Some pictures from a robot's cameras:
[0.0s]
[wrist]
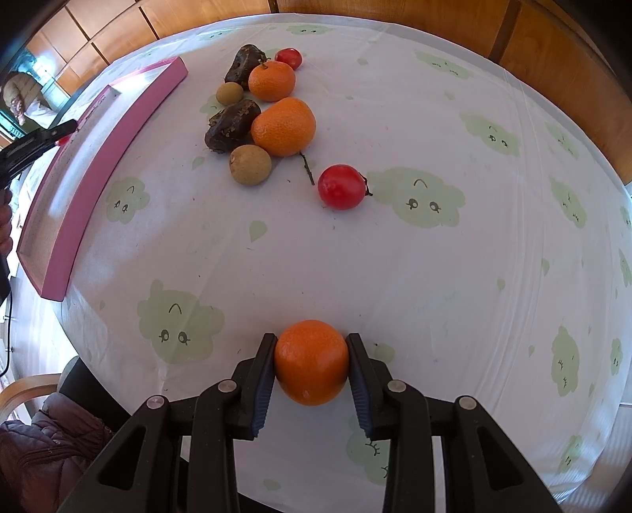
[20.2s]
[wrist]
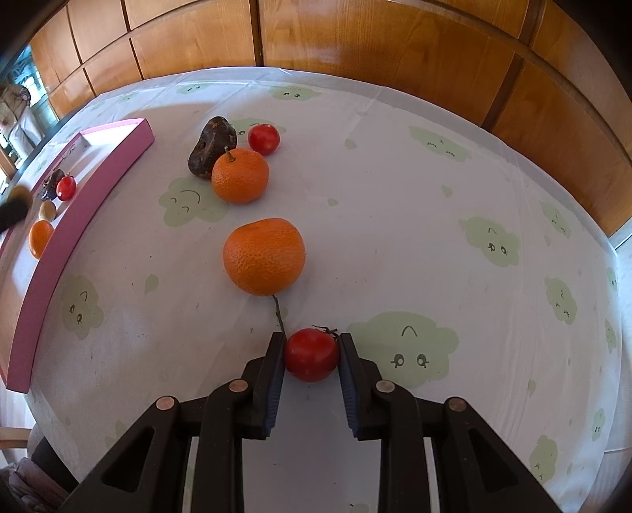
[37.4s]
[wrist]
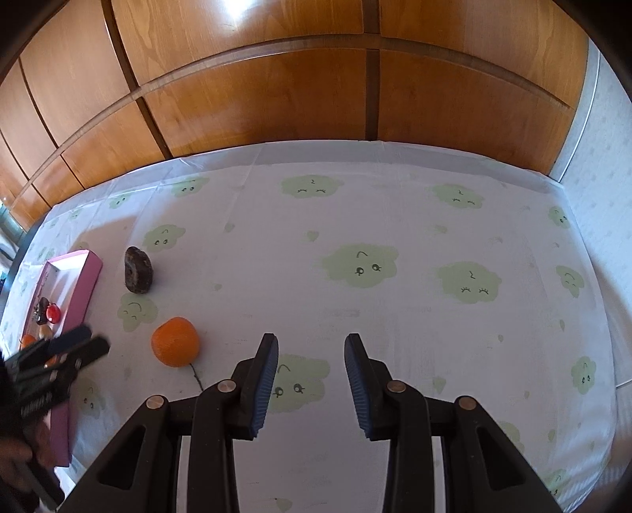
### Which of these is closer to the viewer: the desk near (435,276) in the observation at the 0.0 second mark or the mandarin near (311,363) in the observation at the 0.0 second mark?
The mandarin.

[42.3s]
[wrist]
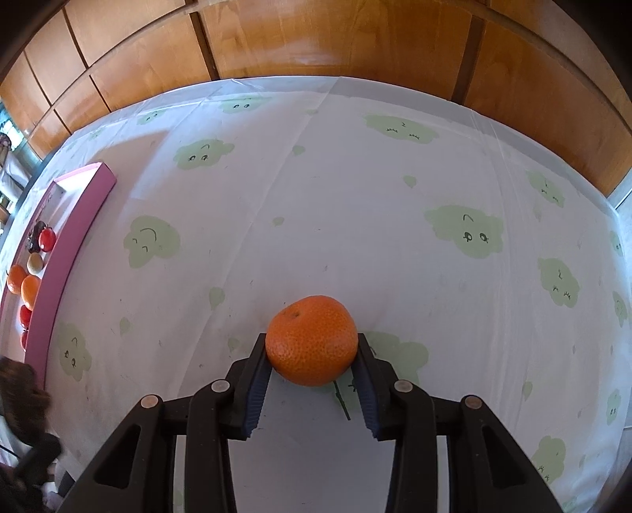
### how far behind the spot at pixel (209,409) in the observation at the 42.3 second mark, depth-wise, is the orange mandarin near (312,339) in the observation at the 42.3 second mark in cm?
2.9 centimetres.

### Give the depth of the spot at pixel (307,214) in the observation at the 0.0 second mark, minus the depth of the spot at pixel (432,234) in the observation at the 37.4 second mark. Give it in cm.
-8.2 centimetres.

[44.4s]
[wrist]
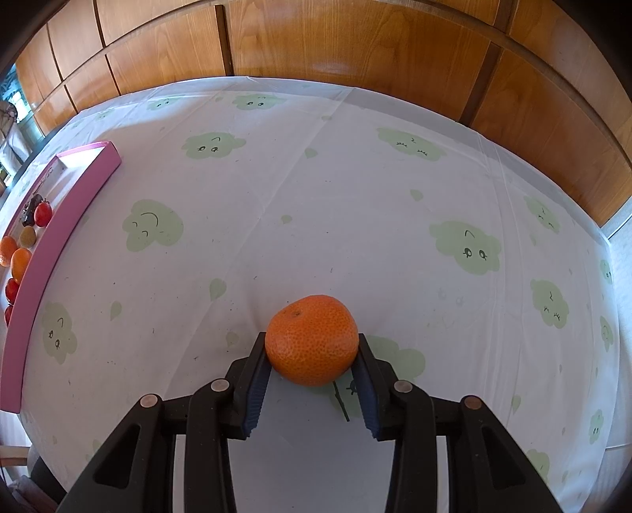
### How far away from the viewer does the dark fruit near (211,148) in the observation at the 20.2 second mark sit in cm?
14.5 centimetres.

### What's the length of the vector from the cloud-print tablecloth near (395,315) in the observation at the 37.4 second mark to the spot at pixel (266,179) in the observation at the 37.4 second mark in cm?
22.3 centimetres.

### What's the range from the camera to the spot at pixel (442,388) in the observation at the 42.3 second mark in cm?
10.9 centimetres.

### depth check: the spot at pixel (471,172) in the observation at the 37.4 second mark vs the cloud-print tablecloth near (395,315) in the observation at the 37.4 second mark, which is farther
The spot at pixel (471,172) in the observation at the 37.4 second mark.

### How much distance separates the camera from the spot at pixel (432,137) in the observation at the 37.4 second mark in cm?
30.6 centimetres.

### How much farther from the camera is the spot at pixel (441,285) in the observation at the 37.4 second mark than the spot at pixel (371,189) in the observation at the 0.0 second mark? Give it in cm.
5.3 centimetres.

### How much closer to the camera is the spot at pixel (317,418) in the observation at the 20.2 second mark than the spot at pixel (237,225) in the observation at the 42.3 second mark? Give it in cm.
4.9 centimetres.

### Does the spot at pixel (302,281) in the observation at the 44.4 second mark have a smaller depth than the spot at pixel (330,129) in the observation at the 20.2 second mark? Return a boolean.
True

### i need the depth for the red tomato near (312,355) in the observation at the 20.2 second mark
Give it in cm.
10.3 centimetres.

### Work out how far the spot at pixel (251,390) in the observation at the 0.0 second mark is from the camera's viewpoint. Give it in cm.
7.5 centimetres.

